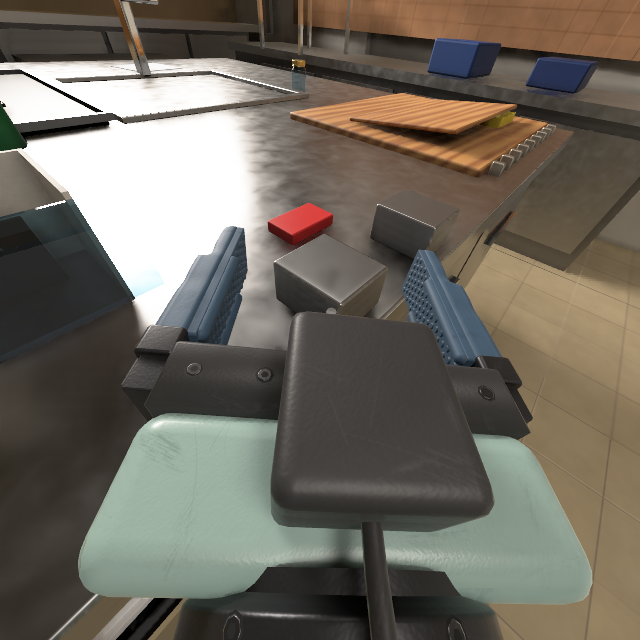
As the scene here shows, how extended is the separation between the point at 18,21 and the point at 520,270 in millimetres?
4318

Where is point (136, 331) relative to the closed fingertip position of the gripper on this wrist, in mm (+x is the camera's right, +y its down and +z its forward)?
(-209, 47, 143)

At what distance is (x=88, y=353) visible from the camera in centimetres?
27.5

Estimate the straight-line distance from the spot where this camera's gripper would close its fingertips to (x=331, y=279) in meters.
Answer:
0.129

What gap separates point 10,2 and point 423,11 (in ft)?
11.810

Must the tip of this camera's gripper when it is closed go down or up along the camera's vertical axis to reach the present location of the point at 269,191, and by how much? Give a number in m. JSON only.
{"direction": "up", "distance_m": 0.230}

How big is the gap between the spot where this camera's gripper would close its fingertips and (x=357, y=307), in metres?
0.147

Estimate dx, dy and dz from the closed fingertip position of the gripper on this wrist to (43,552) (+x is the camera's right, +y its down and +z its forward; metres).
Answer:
(-0.187, 0.187, 0.021)

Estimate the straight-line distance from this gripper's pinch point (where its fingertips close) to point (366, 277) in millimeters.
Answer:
142

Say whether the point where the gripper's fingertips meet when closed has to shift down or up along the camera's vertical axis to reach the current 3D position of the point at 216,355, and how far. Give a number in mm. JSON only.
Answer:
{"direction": "down", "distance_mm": 44}

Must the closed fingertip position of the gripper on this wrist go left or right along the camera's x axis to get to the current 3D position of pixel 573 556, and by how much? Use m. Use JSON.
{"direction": "right", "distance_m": 0.042}

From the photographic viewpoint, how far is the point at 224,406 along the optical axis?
0.062m

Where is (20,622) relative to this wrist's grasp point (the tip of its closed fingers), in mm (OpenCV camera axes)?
(-179, 210, 1)

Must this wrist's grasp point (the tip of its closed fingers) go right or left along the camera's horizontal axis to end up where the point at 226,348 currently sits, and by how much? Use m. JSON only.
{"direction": "left", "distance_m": 0.031}

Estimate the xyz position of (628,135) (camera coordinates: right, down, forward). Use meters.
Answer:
(1.729, -1.034, 1.500)

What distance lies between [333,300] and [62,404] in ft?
0.861

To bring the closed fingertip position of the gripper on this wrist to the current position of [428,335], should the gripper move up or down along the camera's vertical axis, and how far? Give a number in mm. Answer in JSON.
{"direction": "down", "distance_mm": 38}

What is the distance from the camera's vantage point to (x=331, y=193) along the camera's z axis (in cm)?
56.2

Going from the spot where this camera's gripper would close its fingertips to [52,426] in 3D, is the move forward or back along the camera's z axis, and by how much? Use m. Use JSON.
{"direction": "forward", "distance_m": 0.072}

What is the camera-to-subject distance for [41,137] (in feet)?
2.229
